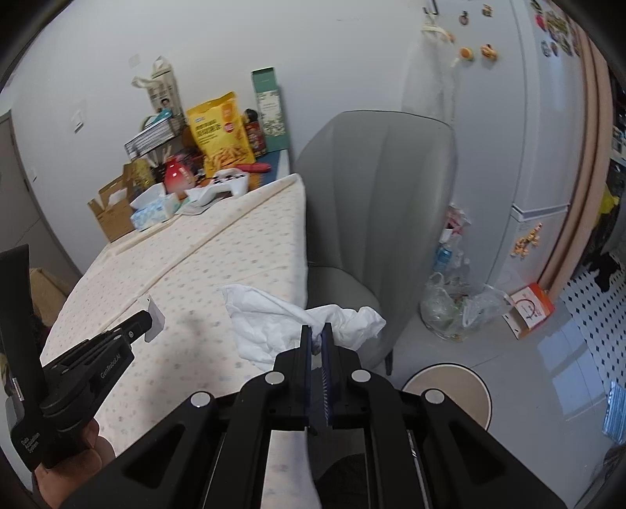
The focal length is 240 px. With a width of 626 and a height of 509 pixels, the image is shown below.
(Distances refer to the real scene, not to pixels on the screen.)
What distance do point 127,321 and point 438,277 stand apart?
98.8cm

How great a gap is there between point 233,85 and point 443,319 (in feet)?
4.284

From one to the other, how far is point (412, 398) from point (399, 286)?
420 millimetres

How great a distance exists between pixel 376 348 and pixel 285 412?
518 millimetres

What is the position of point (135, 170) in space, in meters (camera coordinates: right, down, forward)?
(-0.554, -0.306, 0.550)

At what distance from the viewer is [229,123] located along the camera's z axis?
673 millimetres

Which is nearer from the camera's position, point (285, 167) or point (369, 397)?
point (369, 397)

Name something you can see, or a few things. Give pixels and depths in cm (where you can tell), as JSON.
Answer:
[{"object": "crumpled white tissue", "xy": [274, 317], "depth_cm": 14.2}, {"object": "clear plastic bag", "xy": [458, 305]}, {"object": "counter", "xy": [204, 251], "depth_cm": 42.6}, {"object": "pale scrap", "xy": [153, 318], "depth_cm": 20.5}]

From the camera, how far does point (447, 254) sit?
880 millimetres

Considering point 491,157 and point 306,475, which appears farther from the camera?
point 491,157

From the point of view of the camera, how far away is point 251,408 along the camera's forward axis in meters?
0.062

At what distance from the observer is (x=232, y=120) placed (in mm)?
671

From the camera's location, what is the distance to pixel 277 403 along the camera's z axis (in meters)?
0.070

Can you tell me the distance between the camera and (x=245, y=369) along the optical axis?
0.237 m

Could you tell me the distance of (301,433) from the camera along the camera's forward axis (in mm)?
200

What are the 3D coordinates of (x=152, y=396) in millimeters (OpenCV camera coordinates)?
(-199, 159, 218)

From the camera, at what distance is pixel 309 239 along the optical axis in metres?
0.741

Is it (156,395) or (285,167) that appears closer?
(156,395)
